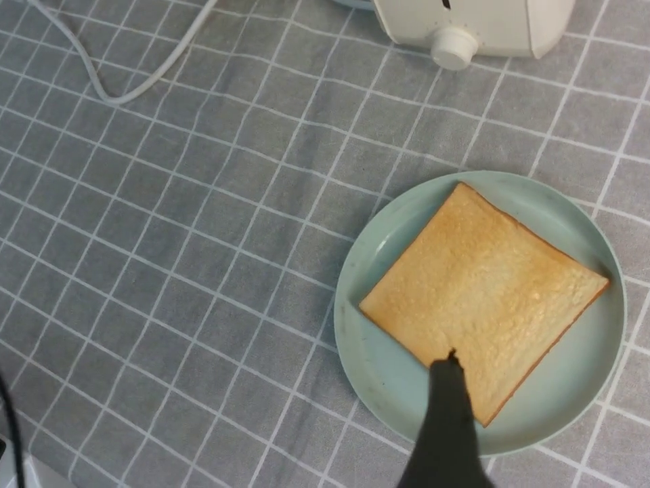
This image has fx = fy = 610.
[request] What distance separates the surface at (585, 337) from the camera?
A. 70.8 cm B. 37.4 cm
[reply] B. 37.4 cm
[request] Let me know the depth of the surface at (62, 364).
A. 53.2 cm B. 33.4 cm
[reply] A. 53.2 cm
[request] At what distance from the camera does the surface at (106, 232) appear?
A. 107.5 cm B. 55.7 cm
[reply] B. 55.7 cm
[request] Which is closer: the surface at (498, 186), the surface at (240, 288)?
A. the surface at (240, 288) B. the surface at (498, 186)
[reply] B. the surface at (498, 186)
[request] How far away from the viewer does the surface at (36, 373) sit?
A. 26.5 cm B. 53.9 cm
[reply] B. 53.9 cm
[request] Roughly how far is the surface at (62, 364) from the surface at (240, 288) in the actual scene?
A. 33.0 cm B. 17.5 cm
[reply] B. 17.5 cm
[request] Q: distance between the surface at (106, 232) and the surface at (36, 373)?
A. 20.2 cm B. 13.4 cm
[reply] B. 13.4 cm
